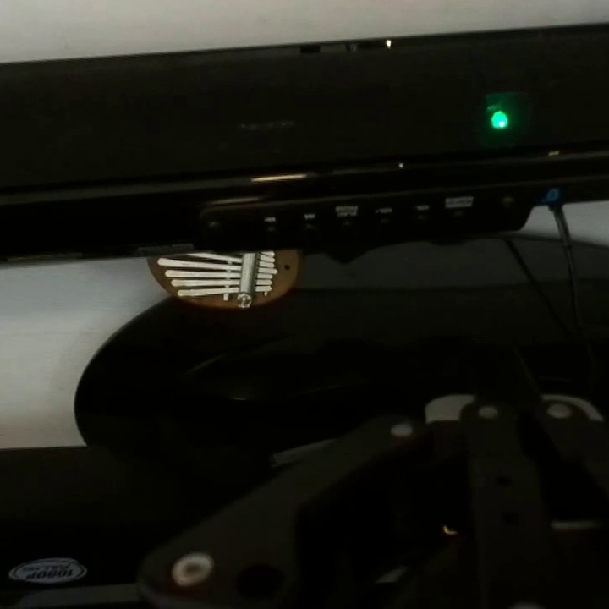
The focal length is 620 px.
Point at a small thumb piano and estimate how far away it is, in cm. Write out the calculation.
Location: (224, 278)
Edges: (158, 281), (297, 278)
Apparent span = √((297 - 158)² + (281 - 278)²) = 139 px
Actual span ≈ 6.4 cm
Depth = focal length × actual span / apparent span = 620 × 6.4 / 139 = 28.5 cm
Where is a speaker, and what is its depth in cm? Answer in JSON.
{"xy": [132, 135], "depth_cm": 21.1}
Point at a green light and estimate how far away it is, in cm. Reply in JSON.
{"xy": [498, 118], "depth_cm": 21.5}
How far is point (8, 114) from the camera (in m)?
0.213
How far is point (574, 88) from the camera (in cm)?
22.0
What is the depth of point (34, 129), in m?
0.211
